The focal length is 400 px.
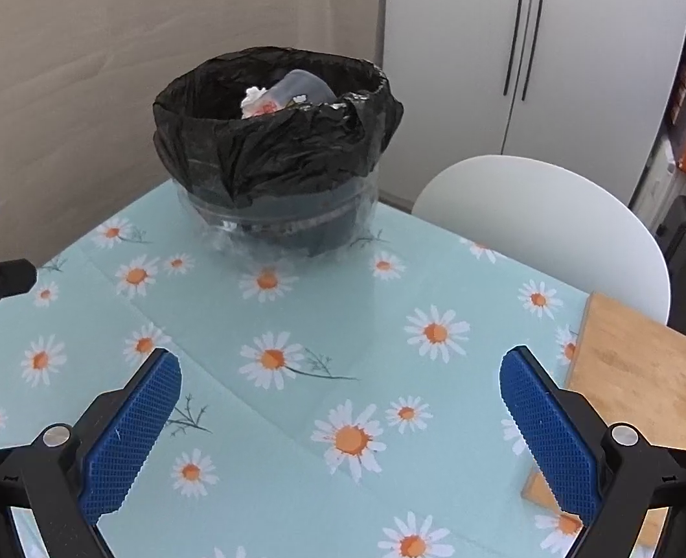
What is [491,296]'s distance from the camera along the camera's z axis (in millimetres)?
411

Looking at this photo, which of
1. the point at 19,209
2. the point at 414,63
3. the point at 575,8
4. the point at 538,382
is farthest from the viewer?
the point at 414,63

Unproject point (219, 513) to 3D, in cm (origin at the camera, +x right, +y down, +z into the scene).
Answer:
(-9.2, 18.3, 25.9)

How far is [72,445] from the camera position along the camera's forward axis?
6.3 cm

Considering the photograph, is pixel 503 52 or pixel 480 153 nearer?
pixel 503 52

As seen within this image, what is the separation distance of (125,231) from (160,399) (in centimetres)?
46.1

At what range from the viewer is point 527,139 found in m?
1.175

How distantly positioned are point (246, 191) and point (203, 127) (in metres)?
0.064

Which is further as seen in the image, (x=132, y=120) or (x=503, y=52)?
(x=503, y=52)

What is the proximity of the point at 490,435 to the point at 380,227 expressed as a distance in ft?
0.918

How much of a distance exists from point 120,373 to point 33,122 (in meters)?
0.470

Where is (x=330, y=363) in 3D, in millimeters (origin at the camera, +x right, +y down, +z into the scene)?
(-12, 77, 358)

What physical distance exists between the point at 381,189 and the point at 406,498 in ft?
5.027

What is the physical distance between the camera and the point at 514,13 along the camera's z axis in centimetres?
92.6

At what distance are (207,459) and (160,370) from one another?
0.781ft

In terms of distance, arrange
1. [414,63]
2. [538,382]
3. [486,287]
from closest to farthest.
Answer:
1. [538,382]
2. [486,287]
3. [414,63]

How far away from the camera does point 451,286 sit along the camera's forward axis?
1.383 ft

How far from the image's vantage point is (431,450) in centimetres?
30.1

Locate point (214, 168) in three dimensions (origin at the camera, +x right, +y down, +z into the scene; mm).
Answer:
(-106, -89, 307)

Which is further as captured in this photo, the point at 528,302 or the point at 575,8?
the point at 575,8

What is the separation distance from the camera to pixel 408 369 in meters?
0.354

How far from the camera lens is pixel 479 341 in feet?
1.225

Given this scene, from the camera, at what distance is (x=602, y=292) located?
0.428 metres
